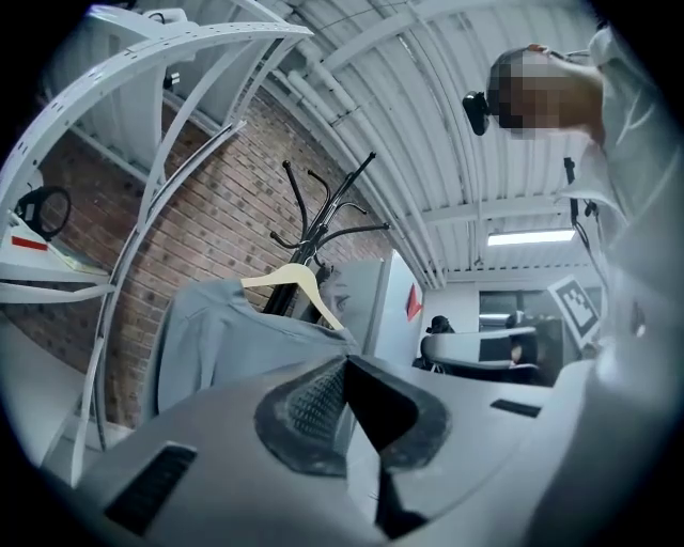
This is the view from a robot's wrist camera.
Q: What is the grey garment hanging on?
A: A pale hanger
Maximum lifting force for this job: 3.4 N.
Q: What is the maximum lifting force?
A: The maximum lifting force is 3.4 N.
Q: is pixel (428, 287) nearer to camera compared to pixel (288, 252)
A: No.
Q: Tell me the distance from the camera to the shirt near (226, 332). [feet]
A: 0.9 feet.
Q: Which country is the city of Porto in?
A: Portugal
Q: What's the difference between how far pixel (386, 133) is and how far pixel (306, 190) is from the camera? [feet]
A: 0.5 feet.
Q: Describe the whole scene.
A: A fisheye view from a gripper shows an indoor room with a brick wall and a white ribbed ceiling. A grey garment is on a pale hanger in front of a black coat stand. A person in light clothing is at the right, and white metal shelving stands at the left.
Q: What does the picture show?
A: A gripper's view of a garment on a hanger near a coat stand, with a person at the right.
